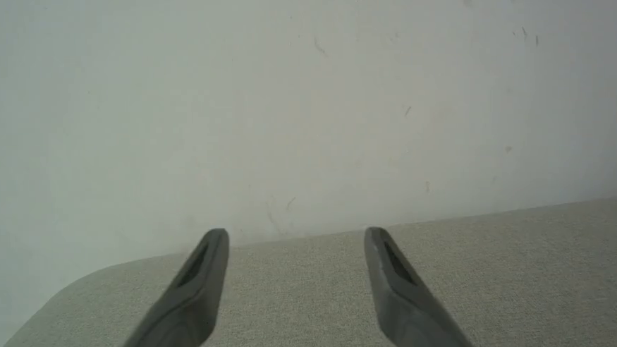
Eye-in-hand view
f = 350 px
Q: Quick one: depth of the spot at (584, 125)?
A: 21.5 in.
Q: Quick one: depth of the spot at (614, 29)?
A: 19.1 in.
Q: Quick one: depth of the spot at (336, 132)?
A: 21.3 in.
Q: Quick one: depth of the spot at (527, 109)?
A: 21.1 in.
